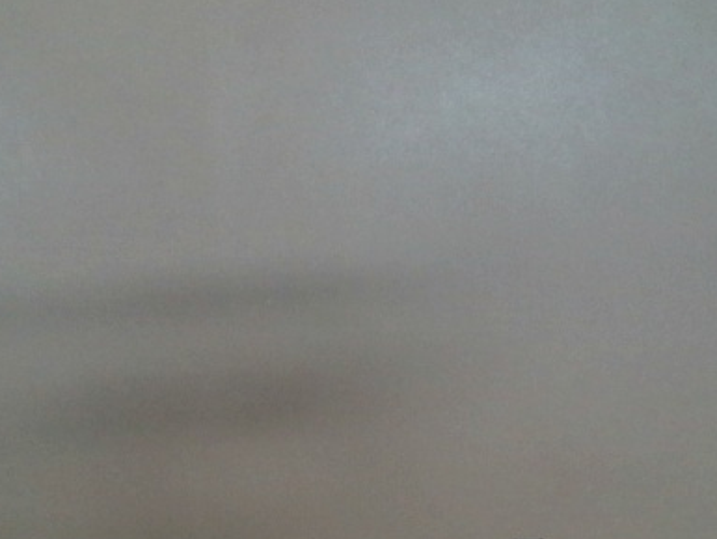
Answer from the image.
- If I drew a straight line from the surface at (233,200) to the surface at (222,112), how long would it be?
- 2.9 in.
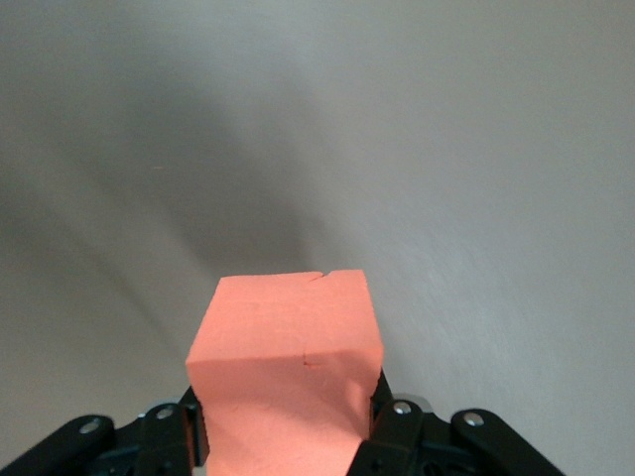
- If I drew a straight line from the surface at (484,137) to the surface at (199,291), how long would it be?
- 8.6 in.
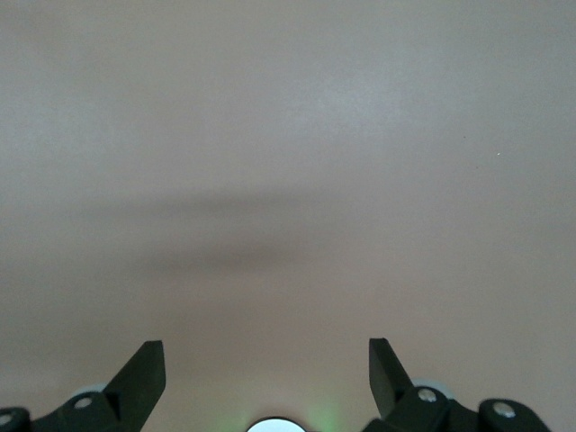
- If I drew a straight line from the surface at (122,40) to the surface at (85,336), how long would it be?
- 22.2 in.
